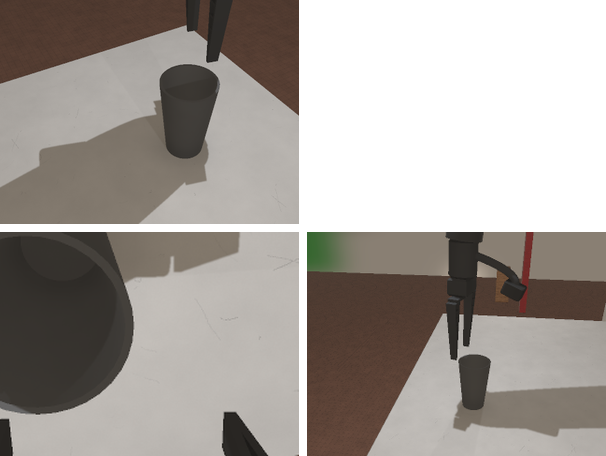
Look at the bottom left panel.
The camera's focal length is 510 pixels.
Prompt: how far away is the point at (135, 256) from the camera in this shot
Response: Approximately 11.0 inches.

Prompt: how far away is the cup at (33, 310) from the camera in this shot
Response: Approximately 9.6 inches.

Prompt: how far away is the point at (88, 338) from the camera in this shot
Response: Approximately 8.6 inches.

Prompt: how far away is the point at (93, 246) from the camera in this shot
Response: Approximately 6.6 inches.

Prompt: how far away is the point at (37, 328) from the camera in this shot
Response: Approximately 9.2 inches.

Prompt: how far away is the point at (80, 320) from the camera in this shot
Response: Approximately 9.3 inches.

